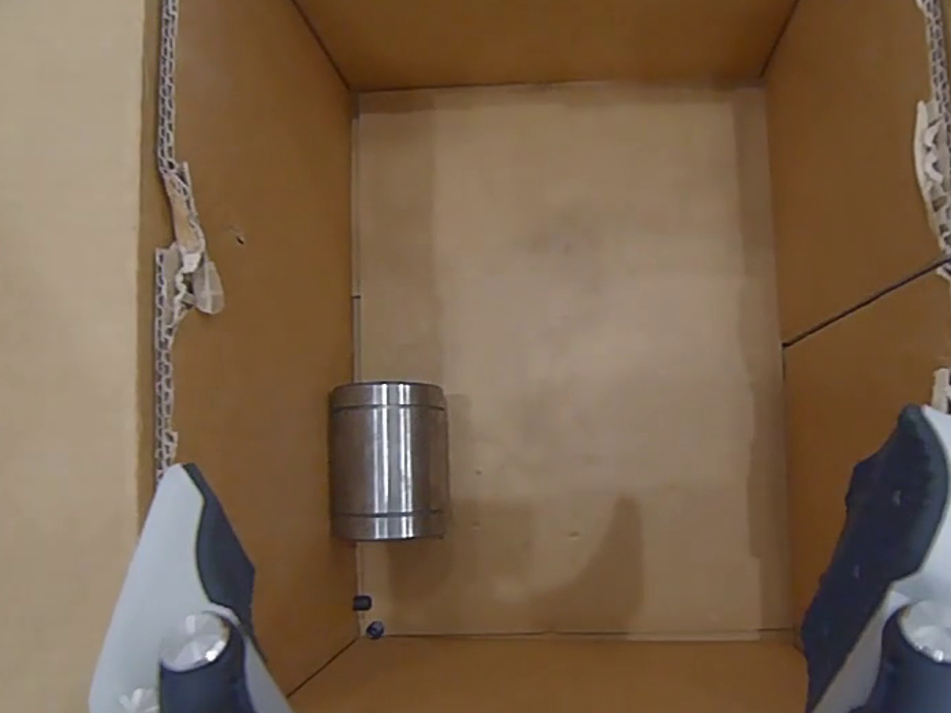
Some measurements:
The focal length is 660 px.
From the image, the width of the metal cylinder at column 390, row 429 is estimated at 5.1 centimetres.
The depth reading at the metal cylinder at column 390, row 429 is 28.7 centimetres.
